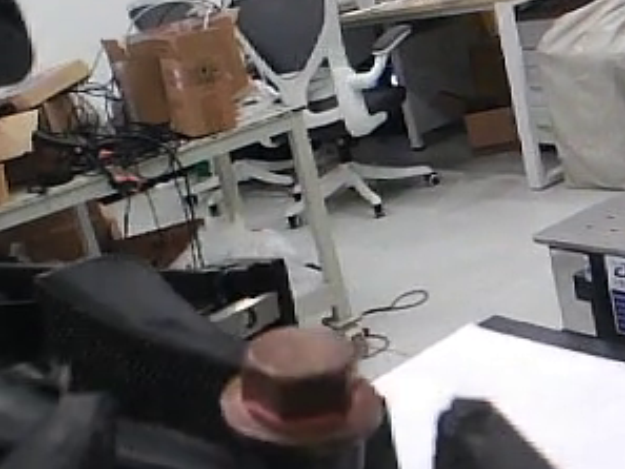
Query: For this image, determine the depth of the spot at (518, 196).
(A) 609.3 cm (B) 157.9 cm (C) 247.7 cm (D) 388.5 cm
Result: (D) 388.5 cm
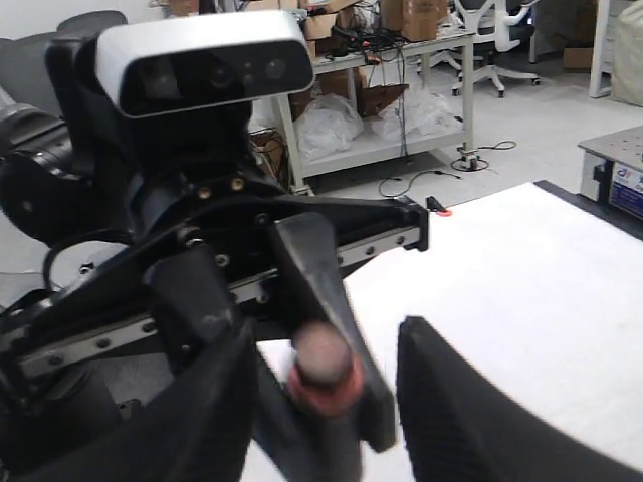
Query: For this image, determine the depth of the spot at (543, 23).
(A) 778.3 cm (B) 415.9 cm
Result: (B) 415.9 cm
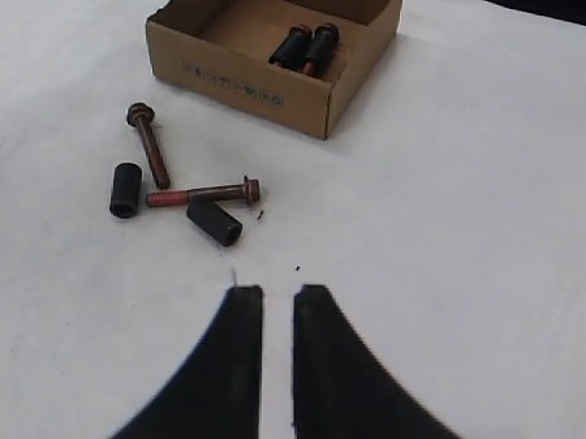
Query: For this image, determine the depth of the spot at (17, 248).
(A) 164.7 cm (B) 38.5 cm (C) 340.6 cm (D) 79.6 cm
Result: (B) 38.5 cm
